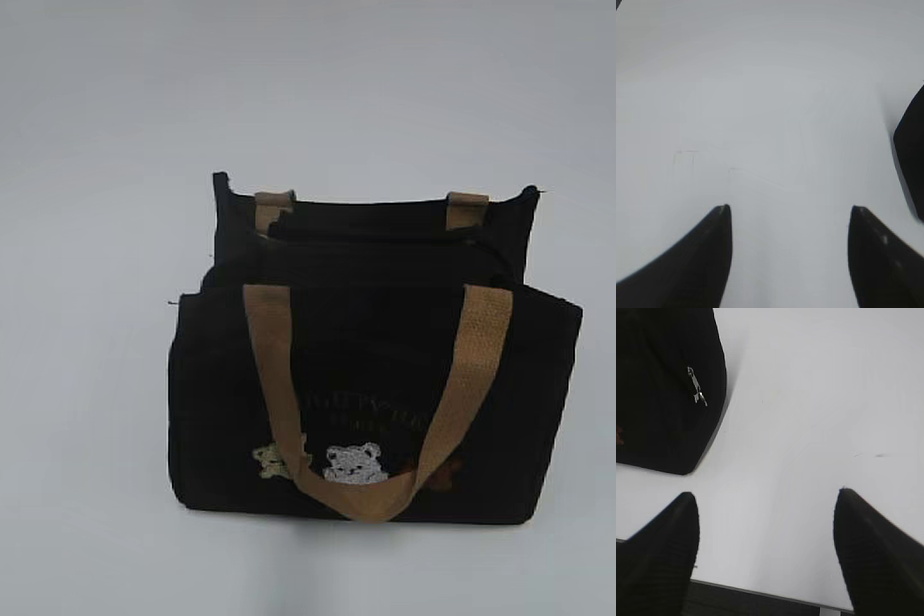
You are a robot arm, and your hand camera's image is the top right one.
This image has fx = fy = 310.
<question>Compute the depth of the spot at (649, 280) in camera coordinates.
1: 7.3 cm
2: 3.4 cm</question>
<answer>1</answer>
<question>Give me the depth of the spot at (693, 62).
1: 25.7 cm
2: 48.4 cm</question>
<answer>2</answer>
<question>What is the Euclidean distance between the spot at (824, 246) and the spot at (685, 81)?
1: 8.1 cm
2: 29.8 cm
3: 15.5 cm</question>
<answer>2</answer>
<question>Find the distance between the spot at (807, 291) and the camera.
1: 54.4 cm
2: 27.6 cm</question>
<answer>2</answer>
<question>Tell me if the spot at (673, 155) is farther away than the spot at (833, 216).
1: Yes
2: No</question>
<answer>1</answer>
<question>70 cm: is the spot at (824, 246) farther than that from the camera?
1: Yes
2: No</question>
<answer>2</answer>
